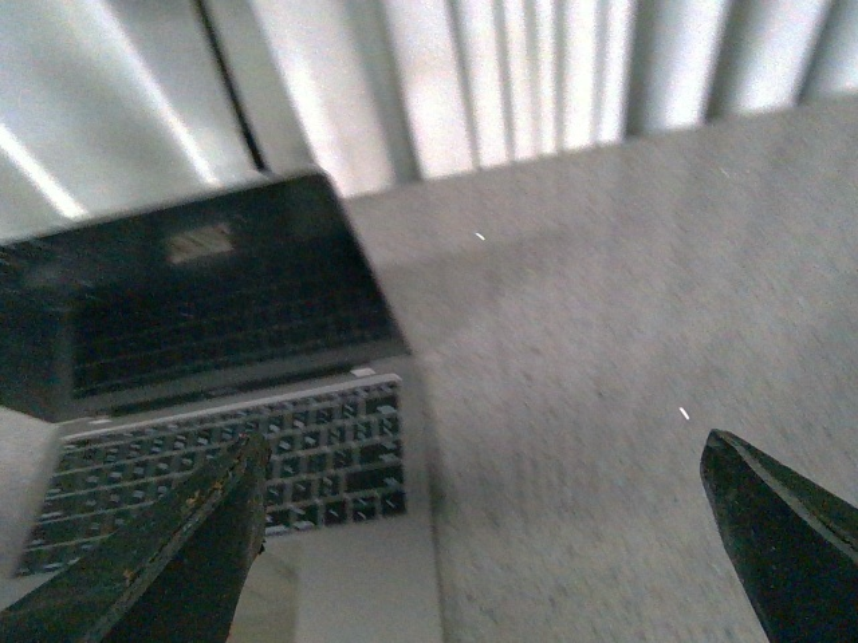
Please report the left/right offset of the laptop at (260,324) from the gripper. Left: 11.7 cm.
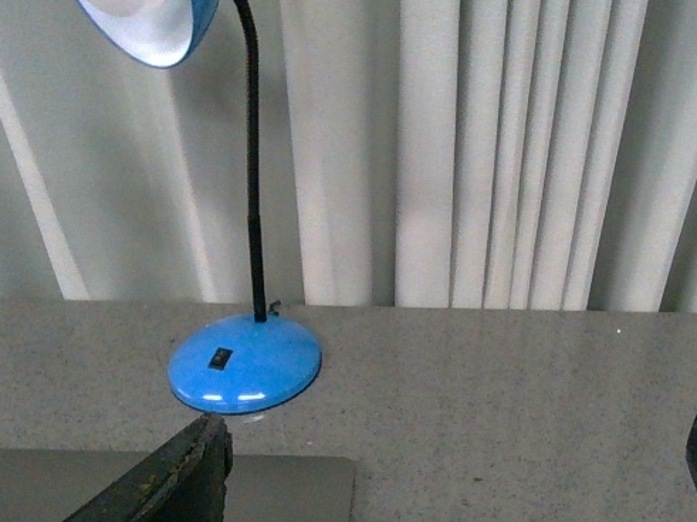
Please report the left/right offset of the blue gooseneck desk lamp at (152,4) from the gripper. Left: 16.4 cm.
